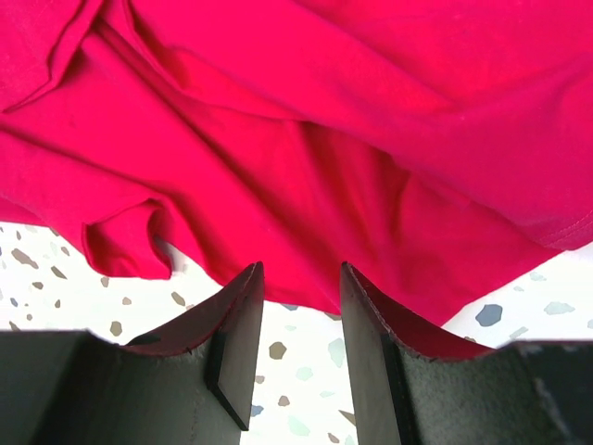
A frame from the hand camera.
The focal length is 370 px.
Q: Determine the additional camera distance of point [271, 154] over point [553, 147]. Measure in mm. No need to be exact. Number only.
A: 46
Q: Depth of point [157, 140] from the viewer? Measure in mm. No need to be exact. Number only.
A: 243
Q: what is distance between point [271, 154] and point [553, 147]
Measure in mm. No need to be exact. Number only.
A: 150
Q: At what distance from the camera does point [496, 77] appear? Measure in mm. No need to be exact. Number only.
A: 179
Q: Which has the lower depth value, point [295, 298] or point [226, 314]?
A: point [226, 314]
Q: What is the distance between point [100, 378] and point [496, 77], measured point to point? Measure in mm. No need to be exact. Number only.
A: 205
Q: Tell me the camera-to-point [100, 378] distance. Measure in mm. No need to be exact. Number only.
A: 38
